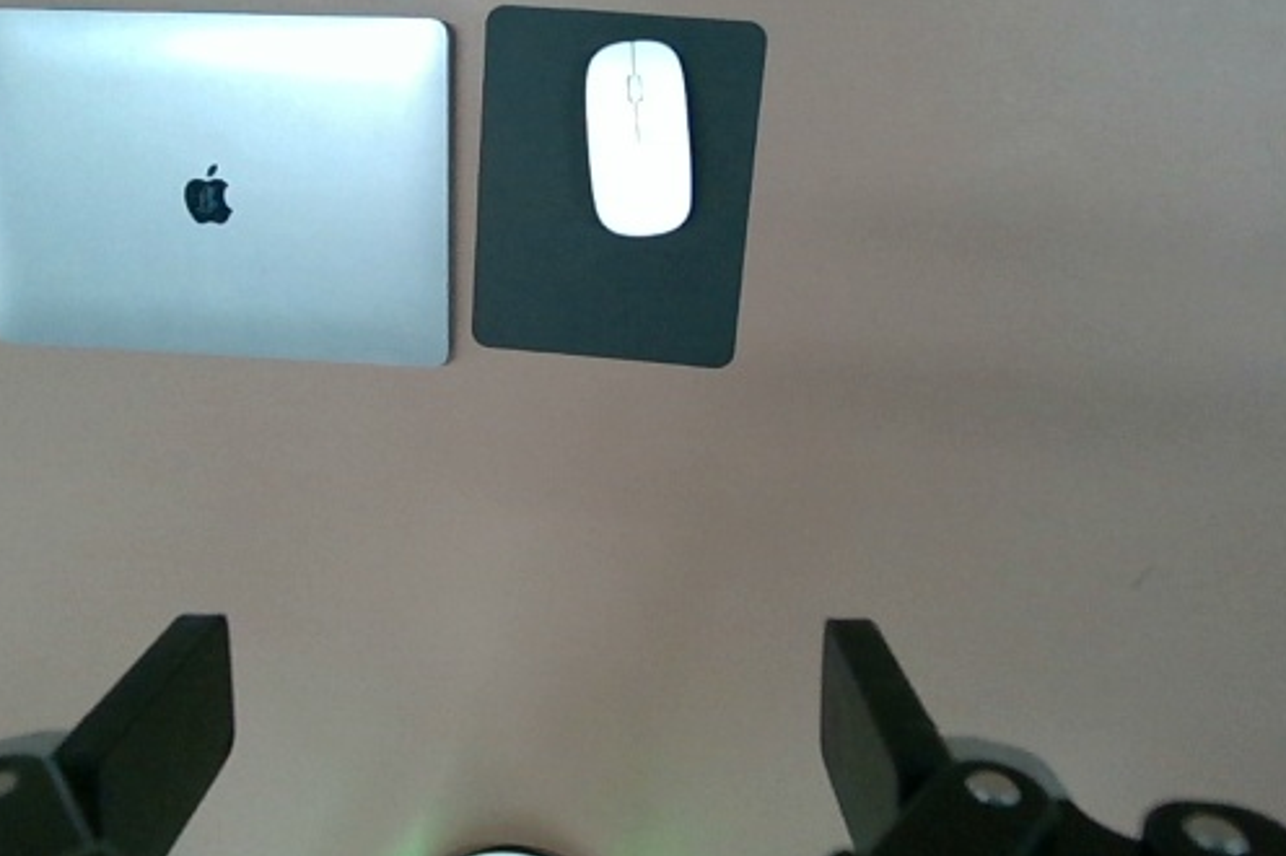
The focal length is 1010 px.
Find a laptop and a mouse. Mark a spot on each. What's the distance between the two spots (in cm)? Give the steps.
Laptop: pixel (208, 182), depth: about 61.5 cm
Mouse: pixel (636, 79), depth: about 57.1 cm
Offset across the image: about 26.6 cm
Depth offset = 61.5 - 57.1 = 4.4 cm
Distance = sqrt(offset across the image^2 + depth offset^2) = sqrt(26.6^2 + 4.4^2) = 27.0 cm
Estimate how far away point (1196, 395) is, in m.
0.607
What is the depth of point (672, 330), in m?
0.623
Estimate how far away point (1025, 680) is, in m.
0.657
